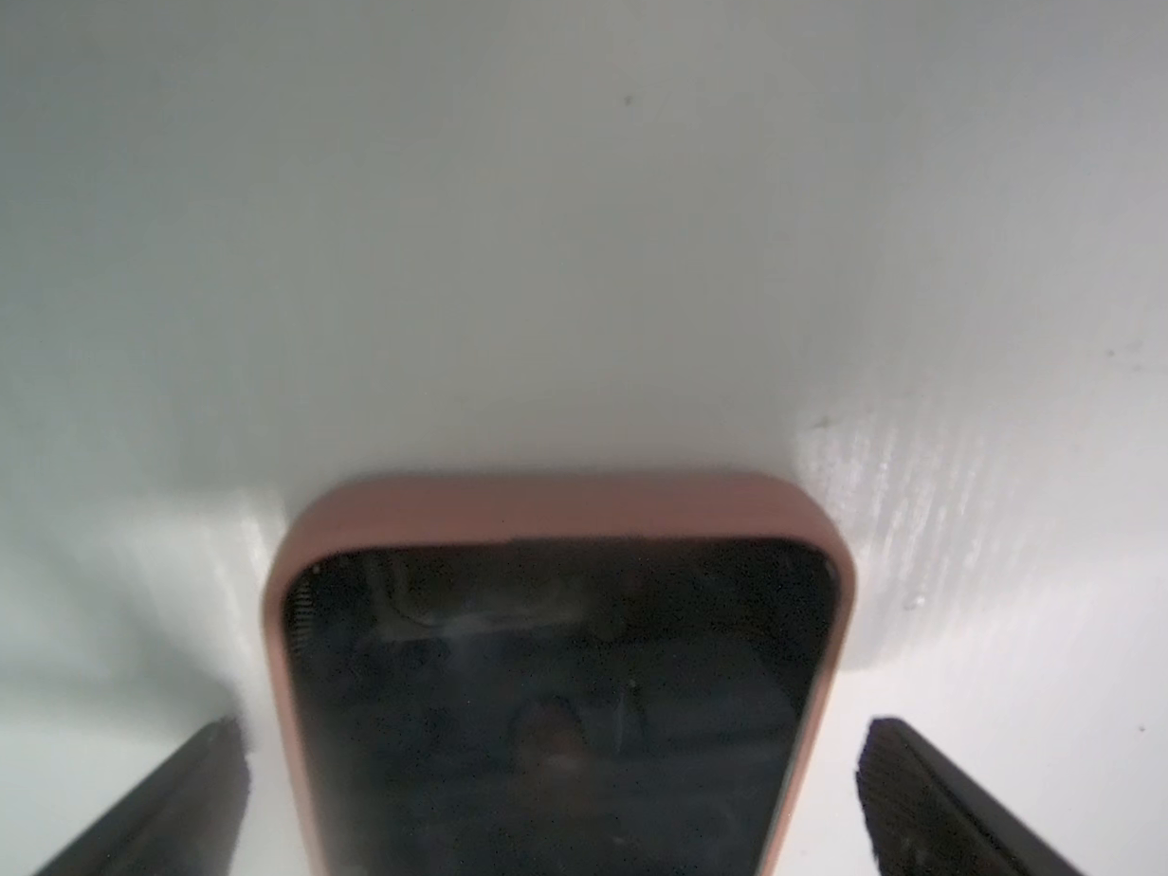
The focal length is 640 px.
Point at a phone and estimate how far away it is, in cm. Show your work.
Position in the image: (555, 654)
Endpoints: (280, 714), (820, 714)
Apparent span = 820 − 280 = 540 px
Actual span ≈ 7.4 cm
Depth = focal length × actual span ÷ apparent span = 640 × 7.4 ÷ 540 = 8.8 cm
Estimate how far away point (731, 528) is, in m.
0.08
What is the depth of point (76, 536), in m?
0.08
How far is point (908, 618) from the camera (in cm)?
10.0
